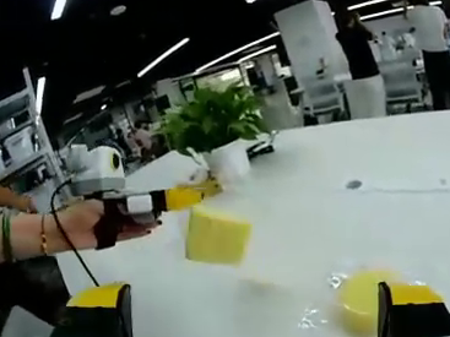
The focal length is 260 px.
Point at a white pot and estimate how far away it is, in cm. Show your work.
Location: (229, 162)
Edge pixels: (210, 169), (246, 157)
Apparent size = √((246 − 210)² + (169 − 157)²) = 38 px
Real size ≈ 12.9 cm
Distance = focal length × real size ÷ apparent size = 260 × 12.9 ÷ 38 = 88.3 cm
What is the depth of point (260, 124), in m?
0.879
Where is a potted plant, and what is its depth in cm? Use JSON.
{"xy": [207, 125], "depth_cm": 73.5}
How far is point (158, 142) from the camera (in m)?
5.625
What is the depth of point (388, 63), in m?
2.778
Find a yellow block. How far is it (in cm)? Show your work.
Location: (218, 235)
Edge pixels: (188, 231), (245, 245)
Apparent size = √((245 − 188)² + (245 − 231)²) = 59 px
Real size ≈ 7.7 cm
Distance = focal length × real size ÷ apparent size = 260 × 7.7 ÷ 59 = 33.9 cm
